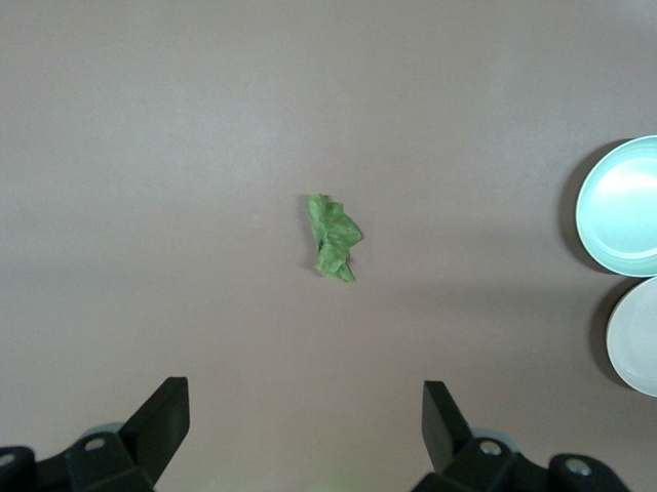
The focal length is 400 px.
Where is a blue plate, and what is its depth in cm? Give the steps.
Pixel: (617, 202)
Opposite edges: (616, 148), (616, 272)
Apparent size = 272 - 148 = 124 px
Actual size ≈ 17.7 cm
Distance from the camera = focal length * actual size / apparent size = 400 * 17.7 / 124 = 57.1 cm
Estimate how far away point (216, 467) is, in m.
0.692
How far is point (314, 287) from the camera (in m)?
0.629
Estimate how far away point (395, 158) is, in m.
0.590
